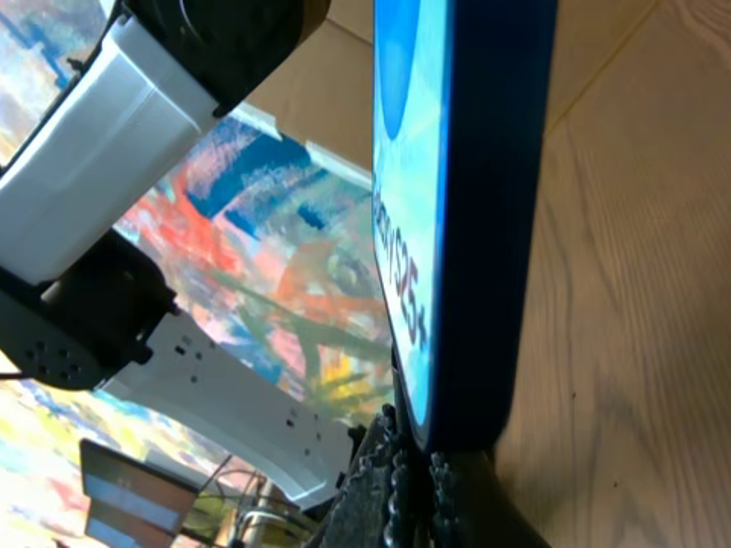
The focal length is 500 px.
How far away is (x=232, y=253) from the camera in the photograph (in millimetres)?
1105

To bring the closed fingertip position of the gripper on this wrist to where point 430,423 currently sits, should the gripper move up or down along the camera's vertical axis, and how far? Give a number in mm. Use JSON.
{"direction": "up", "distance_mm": 21}

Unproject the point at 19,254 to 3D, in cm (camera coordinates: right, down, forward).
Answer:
(-18.9, -1.0, 28.4)

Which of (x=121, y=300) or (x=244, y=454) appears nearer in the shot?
(x=121, y=300)

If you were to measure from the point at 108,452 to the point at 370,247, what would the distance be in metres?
0.996

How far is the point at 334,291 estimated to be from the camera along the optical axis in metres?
1.139

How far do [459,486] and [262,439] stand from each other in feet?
1.178

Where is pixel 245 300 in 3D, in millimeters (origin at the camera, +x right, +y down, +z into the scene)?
(-281, 63, 1199)

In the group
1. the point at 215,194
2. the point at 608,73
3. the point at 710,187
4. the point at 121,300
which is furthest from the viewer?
the point at 215,194

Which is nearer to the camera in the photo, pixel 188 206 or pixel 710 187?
pixel 710 187

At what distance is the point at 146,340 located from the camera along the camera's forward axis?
0.359 metres

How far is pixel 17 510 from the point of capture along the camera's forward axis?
94.16 inches

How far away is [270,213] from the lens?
101.9cm

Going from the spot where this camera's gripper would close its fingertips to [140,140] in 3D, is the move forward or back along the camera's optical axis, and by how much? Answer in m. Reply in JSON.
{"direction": "forward", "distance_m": 0.139}

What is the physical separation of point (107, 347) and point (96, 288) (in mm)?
40

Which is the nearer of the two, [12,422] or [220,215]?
[220,215]

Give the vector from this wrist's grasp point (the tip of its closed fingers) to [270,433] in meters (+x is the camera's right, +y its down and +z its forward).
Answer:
(-0.082, 0.092, 0.306)

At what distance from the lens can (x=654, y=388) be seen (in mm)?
351

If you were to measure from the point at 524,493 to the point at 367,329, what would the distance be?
77.9 centimetres

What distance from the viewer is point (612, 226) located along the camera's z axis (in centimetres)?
49.0

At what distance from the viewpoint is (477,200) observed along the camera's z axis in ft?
0.123

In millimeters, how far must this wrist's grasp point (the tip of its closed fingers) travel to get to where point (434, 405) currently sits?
55

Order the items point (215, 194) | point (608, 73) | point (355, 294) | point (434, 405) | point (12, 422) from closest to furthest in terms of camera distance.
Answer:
point (434, 405), point (608, 73), point (215, 194), point (355, 294), point (12, 422)

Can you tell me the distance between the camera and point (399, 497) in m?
0.066

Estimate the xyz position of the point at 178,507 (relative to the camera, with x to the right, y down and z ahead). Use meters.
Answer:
(-0.583, 0.736, 1.599)

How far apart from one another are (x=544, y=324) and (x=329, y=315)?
72.3 centimetres
